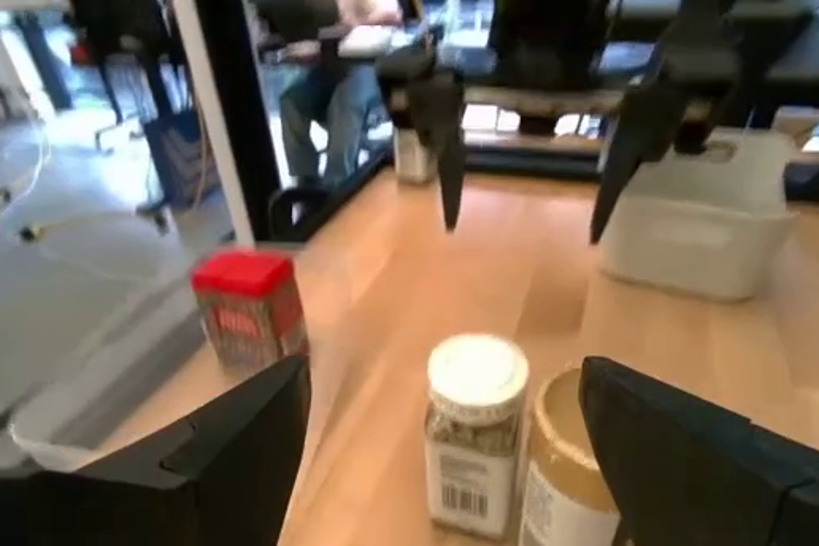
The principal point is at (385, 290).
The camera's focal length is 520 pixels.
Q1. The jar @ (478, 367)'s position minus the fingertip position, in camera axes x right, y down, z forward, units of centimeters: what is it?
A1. (3.1, 1.5, 11.9)

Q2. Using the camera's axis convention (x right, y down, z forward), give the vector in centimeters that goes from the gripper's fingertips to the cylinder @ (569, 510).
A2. (5.9, 6.3, 8.2)

